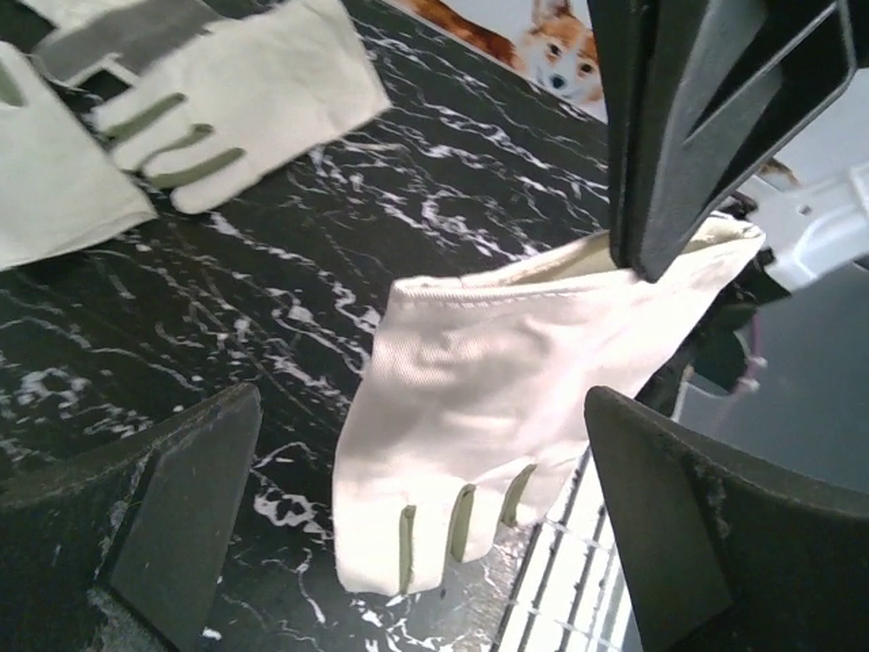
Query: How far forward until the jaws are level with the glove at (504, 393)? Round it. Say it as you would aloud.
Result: One centimetre
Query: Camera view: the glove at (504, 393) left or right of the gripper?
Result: Right
